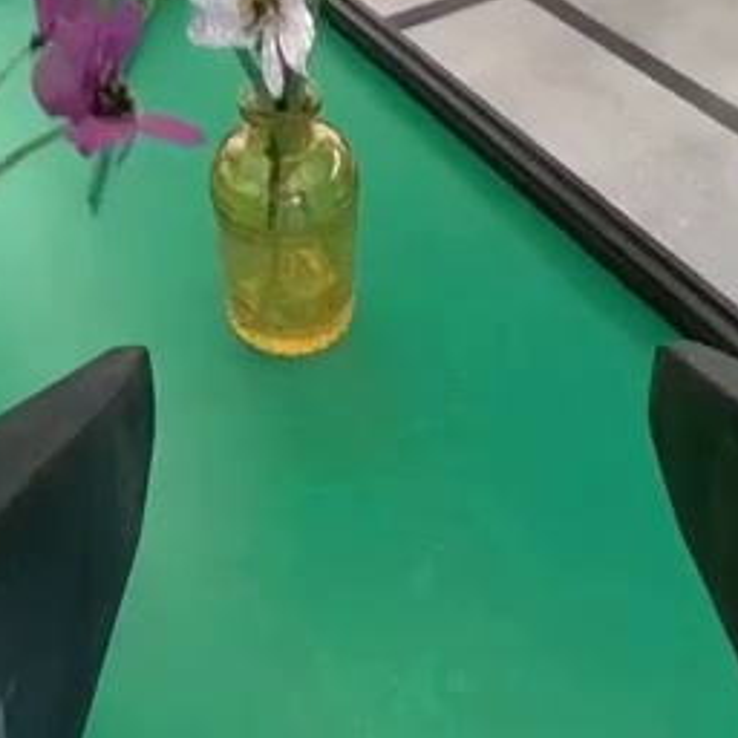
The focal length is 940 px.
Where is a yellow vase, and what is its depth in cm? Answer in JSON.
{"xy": [283, 174], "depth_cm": 38.7}
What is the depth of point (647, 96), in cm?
219.6
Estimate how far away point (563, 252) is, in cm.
49.5
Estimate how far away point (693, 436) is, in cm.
9.5
